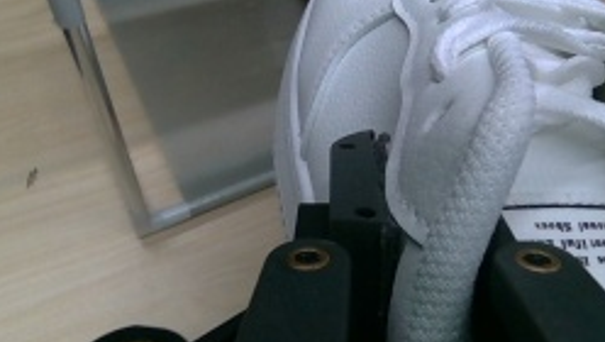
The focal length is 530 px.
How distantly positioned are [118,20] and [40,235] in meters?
0.20

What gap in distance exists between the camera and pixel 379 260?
0.273ft

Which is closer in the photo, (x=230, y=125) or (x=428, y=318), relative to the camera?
(x=428, y=318)

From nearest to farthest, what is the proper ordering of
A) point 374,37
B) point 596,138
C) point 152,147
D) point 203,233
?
1. point 596,138
2. point 374,37
3. point 203,233
4. point 152,147

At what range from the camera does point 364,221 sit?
83mm

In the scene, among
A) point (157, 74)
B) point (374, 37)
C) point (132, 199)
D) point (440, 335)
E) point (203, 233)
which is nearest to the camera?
point (440, 335)

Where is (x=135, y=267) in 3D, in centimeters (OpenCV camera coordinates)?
(-10.3, 6.0, 34.2)

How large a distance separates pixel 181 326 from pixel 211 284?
0.03 metres

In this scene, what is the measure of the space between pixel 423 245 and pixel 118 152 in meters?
0.24

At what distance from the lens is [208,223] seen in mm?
361

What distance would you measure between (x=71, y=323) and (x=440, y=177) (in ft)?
0.96

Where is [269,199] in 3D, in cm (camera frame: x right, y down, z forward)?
(-2.2, 1.9, 37.3)

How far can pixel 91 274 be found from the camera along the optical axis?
338 mm

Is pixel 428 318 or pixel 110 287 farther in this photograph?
pixel 110 287

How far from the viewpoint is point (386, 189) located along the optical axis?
9.5 centimetres

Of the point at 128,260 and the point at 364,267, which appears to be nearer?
the point at 364,267

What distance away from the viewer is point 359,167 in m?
0.10

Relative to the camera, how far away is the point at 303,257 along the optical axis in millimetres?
75

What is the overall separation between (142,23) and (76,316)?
0.25m

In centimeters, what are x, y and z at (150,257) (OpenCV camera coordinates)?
(-9.5, 5.4, 34.5)

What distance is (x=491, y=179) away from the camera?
0.08 meters

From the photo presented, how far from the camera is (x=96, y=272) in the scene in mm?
339
